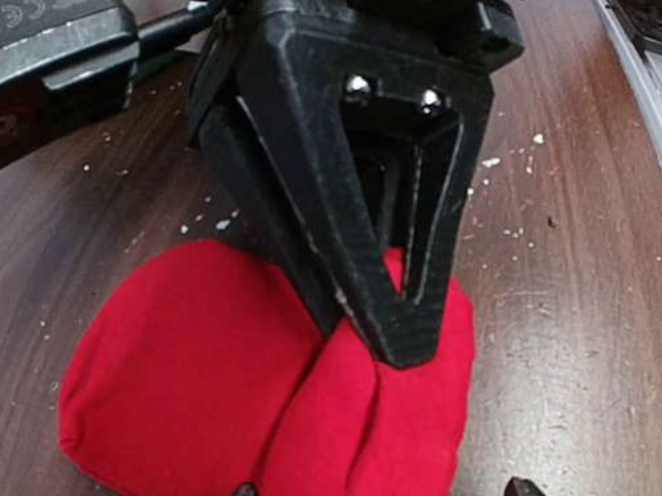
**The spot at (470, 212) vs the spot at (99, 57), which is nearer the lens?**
The spot at (99, 57), by the look of it.

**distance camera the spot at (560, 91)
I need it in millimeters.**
It's roughly 212 mm from the lens.

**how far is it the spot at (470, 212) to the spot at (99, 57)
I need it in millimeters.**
Somewhere around 133 mm.

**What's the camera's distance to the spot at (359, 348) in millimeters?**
Depth: 97 mm.

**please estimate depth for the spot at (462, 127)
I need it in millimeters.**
Roughly 104 mm from the viewpoint.

